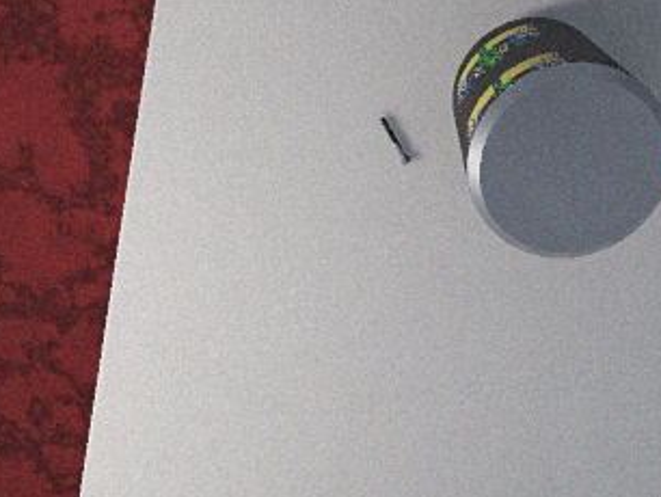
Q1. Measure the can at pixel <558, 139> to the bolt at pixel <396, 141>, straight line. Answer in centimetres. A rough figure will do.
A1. 13 centimetres

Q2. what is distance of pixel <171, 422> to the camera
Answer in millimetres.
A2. 476 millimetres

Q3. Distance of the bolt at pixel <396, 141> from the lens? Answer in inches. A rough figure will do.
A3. 15 inches

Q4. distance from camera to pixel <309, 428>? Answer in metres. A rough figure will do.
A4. 0.47 metres

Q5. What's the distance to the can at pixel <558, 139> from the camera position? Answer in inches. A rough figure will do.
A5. 11 inches

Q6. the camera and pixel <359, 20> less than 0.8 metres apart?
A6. yes

